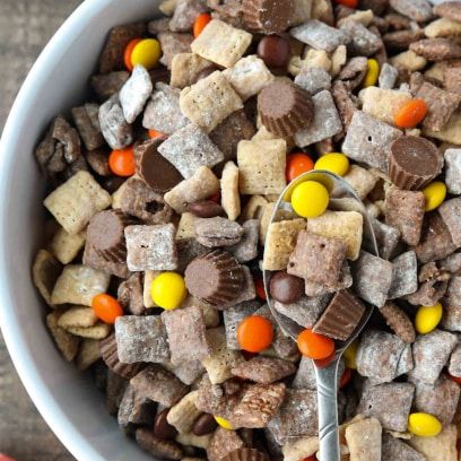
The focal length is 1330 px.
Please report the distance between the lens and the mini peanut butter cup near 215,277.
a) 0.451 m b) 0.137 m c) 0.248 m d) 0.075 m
a

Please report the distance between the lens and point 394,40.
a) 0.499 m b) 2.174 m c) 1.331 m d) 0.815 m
a

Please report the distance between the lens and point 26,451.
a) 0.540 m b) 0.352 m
a

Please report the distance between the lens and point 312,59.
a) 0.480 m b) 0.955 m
a

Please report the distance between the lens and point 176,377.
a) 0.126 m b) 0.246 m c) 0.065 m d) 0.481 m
d

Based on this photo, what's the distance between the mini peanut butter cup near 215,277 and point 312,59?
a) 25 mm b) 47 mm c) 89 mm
c

